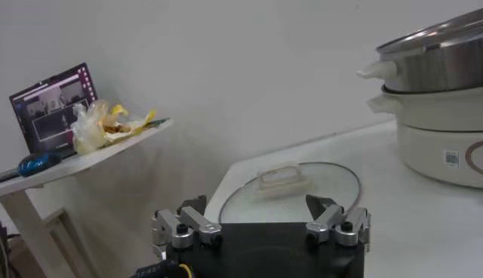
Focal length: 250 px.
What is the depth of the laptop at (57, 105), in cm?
86.4
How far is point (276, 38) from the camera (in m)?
0.712
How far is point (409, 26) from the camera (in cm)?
62.9
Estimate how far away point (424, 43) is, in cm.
32.3
